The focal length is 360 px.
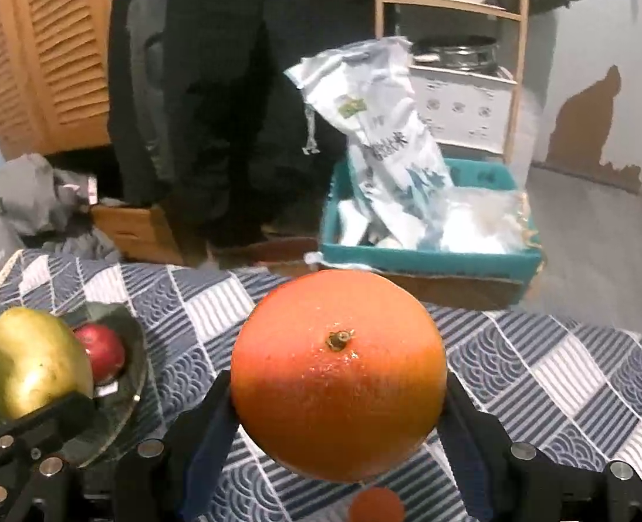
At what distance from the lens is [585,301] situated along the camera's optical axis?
33.38 inches

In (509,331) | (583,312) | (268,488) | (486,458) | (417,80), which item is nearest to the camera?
(486,458)

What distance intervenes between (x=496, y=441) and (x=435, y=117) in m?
0.707

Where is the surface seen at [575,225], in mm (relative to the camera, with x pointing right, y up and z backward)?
(943, 152, -1107)

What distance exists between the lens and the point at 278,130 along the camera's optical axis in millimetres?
625

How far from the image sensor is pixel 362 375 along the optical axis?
0.084 metres

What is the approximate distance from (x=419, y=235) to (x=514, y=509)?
0.535 meters

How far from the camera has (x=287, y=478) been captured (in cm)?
28.3

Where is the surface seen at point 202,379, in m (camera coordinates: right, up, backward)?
(-0.123, -0.119, -0.345)

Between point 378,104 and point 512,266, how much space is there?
0.334 metres

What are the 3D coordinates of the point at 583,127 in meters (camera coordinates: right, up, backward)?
(1.137, 0.613, -1.206)

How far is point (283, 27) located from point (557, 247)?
1048 mm

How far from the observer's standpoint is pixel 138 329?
1.256ft

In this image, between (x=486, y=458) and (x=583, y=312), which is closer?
(x=486, y=458)

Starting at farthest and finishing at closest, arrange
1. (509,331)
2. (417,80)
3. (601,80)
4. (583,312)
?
(601,80)
(583,312)
(417,80)
(509,331)

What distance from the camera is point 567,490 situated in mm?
55

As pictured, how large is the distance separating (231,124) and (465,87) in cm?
44.2

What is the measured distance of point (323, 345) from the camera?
87 mm

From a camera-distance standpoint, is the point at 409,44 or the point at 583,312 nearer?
the point at 409,44

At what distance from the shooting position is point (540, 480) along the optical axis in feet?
0.186

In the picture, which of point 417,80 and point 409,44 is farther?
point 417,80

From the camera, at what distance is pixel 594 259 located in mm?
972

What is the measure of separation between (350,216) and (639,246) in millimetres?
1233
